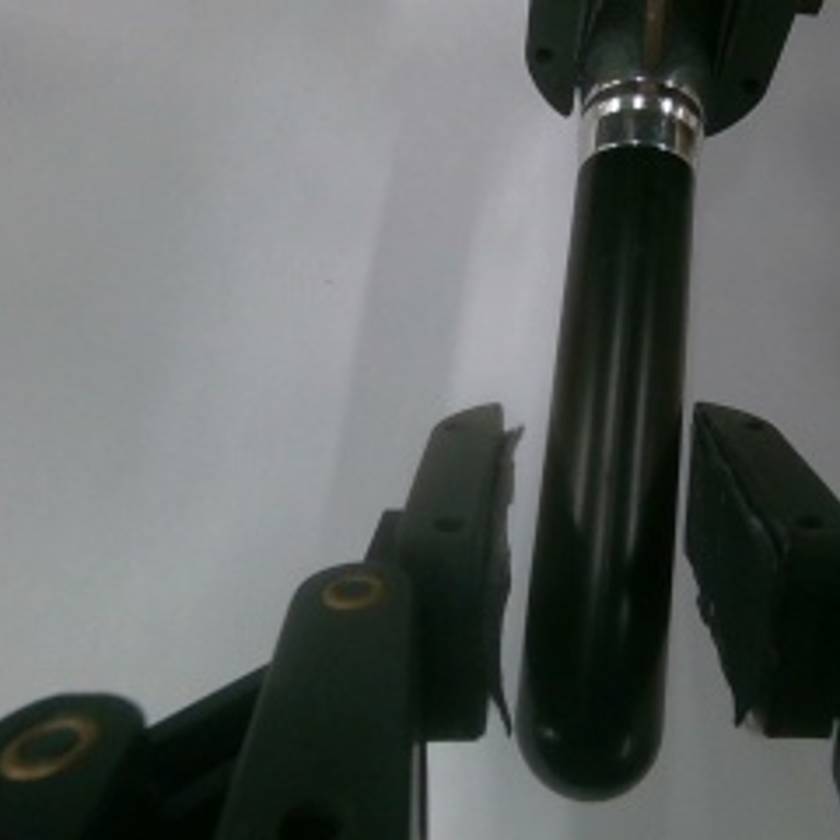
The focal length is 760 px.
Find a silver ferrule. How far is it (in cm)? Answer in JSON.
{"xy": [642, 113], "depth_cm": 8.9}
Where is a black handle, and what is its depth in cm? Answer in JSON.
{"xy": [603, 533], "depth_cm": 8.1}
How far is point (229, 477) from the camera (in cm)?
14.9
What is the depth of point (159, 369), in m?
0.154
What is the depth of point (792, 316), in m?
0.166
